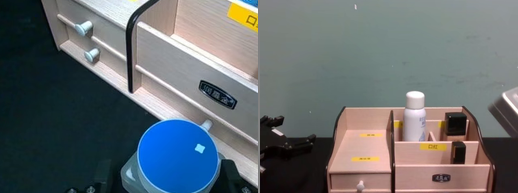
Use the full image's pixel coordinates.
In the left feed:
<question>Please report the distance between the lens and the jar at (177, 166). Use inches. Number only.</question>
<answer>6.8</answer>
<question>Between the spot at pixel (237, 92) and the spot at pixel (254, 161), which is further from where the shot was taken?</question>
<answer>spot at pixel (254, 161)</answer>
<question>Which of the spot at pixel (51, 40) and the spot at pixel (86, 157) is the camera farther from?</question>
<answer>spot at pixel (51, 40)</answer>
<question>camera to the spot at pixel (115, 81) distance pls
Use inches. Number only.</question>
<answer>11.0</answer>
